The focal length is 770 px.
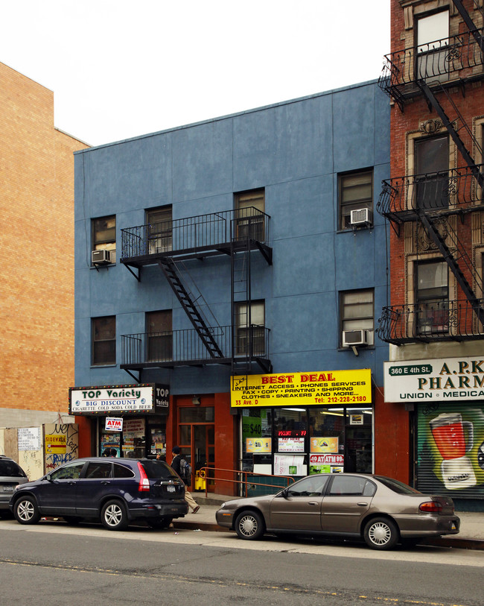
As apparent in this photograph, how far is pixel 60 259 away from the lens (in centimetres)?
3762

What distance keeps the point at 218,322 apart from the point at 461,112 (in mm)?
9188

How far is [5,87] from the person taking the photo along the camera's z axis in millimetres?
34812

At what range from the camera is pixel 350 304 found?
2164 cm

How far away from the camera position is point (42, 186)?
1438 inches

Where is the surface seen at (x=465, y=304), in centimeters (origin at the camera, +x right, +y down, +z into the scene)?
(557, 4, 1925)

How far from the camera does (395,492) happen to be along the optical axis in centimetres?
1354

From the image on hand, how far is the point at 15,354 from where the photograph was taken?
112 feet

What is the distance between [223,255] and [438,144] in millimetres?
7149

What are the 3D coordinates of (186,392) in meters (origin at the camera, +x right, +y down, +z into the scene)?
(-1.72, 2.77, 23.92)

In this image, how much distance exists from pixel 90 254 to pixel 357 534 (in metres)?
15.7

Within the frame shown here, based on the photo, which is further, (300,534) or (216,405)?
(216,405)

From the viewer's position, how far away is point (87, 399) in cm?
2509

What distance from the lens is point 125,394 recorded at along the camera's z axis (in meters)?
24.2

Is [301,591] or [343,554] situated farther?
[343,554]

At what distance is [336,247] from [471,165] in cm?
456

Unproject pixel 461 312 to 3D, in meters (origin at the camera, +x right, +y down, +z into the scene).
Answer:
(5.48, 0.24, 19.27)

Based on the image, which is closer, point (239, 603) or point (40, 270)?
point (239, 603)

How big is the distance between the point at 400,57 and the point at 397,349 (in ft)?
25.9

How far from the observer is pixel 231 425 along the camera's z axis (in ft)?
75.0

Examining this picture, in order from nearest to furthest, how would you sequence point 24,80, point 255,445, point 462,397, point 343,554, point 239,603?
point 239,603 < point 343,554 < point 462,397 < point 255,445 < point 24,80

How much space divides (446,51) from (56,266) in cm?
2277

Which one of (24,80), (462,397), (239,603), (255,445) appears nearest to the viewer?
(239,603)
